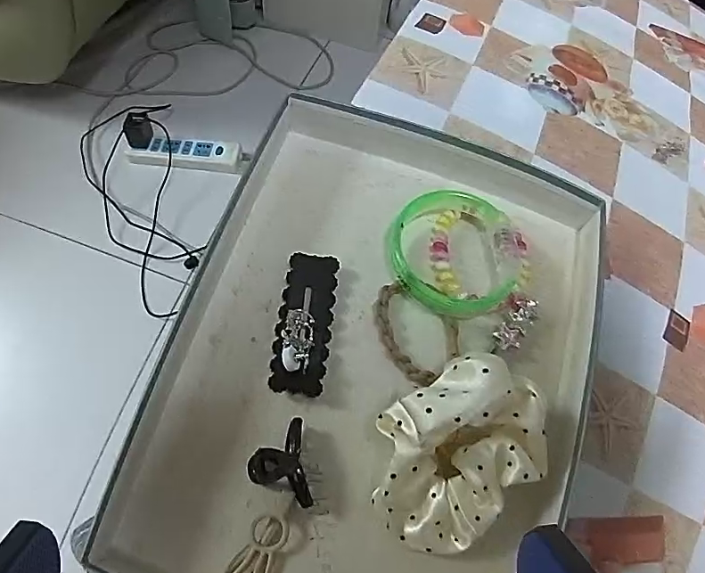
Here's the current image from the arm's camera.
Work out how much farther the spot at pixel (580, 126) lies from the camera than the spot at pixel (248, 246) does. I need it in cm. Tell me briefly.

The gap is 8.0 cm.

How far is the spot at pixel (451, 69) from where the picture was taken (cm)? Tell me briefly.

Maybe 40.2 cm.

Please determine how far apart the spot at pixel (580, 126) and the spot at pixel (451, 69) are. I need it in cm. Tell me briefly.

About 10.9 cm, straight-line.

